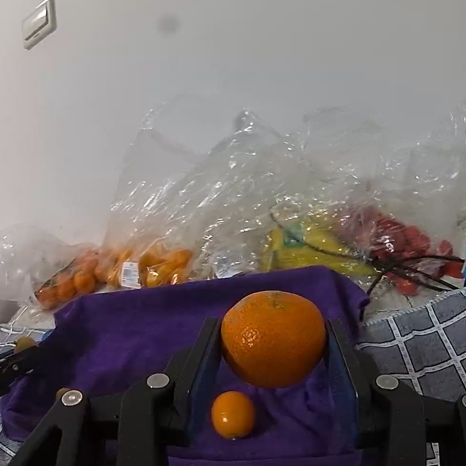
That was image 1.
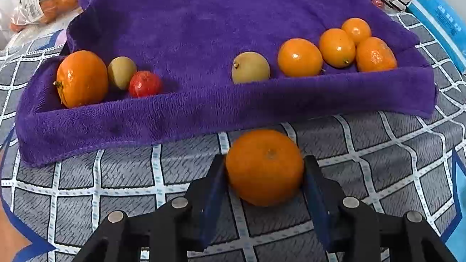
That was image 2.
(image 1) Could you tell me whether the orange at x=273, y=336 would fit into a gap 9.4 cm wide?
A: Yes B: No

A

